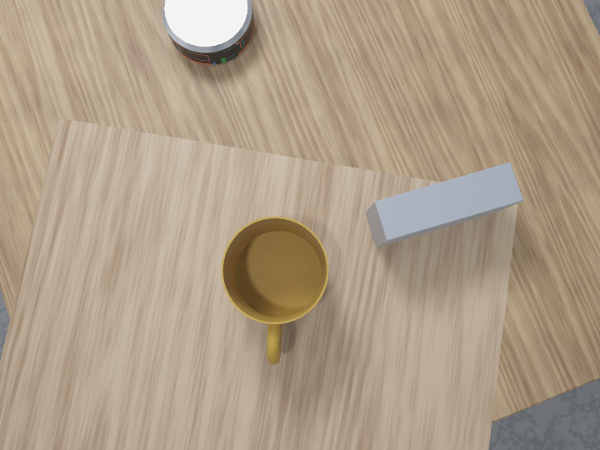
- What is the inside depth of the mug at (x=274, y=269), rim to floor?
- 7.8 cm
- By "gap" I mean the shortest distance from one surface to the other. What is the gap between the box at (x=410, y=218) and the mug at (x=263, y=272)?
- 5.2 cm
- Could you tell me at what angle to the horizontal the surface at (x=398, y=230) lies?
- 0 degrees
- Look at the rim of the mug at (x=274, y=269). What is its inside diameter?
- 8.0 cm
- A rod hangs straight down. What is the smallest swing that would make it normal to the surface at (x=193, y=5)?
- 0 degrees
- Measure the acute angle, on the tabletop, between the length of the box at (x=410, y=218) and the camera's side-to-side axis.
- 16 degrees
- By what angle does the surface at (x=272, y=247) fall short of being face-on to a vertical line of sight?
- 0 degrees
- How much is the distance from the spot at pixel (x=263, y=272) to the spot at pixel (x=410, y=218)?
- 14.3 cm
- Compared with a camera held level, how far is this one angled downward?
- 82 degrees
